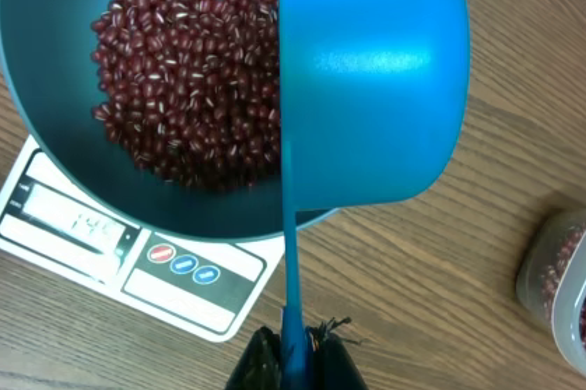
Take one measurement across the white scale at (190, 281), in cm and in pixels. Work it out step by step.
Real span ≈ 15.3 cm
Edge pixels: (1, 191), (259, 294)
Span in pixels = √((259 - 1)² + (294 - 191)²) = 278 px
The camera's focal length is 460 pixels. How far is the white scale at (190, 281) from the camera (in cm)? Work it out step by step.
Depth = focal length · real span / span in pixels = 460 · 15.3 / 278 = 25.3 cm
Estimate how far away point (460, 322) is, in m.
0.330
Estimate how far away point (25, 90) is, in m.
0.169
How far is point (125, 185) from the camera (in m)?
0.198
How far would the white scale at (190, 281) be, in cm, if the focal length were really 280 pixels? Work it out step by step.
Depth = focal length · real span / span in pixels = 280 · 15.3 / 278 = 15.4 cm
